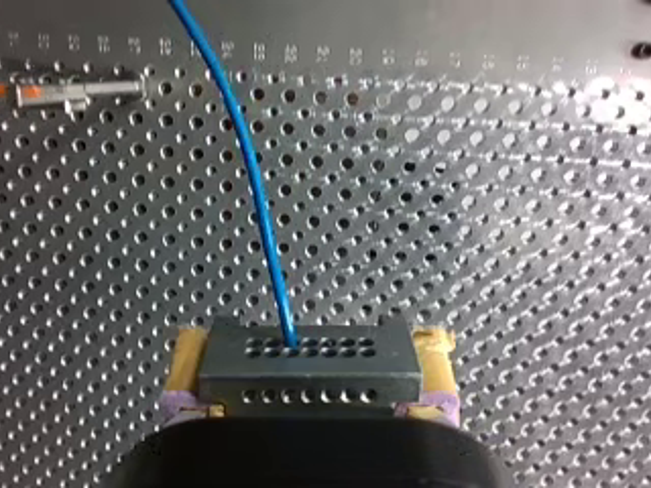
Q1. Report the point-to-point distance between the connector located at (x=308, y=364) and the point at (x=293, y=159).
A1. Approximately 30.2 cm.

Q2. Say how far the point at (x=208, y=287) is from the point at (x=296, y=263).
A2. Just about 6.5 cm.

Q3. In this image, is the connector located at (x=308, y=364) over 8.2 cm away from the camera?
A3. yes

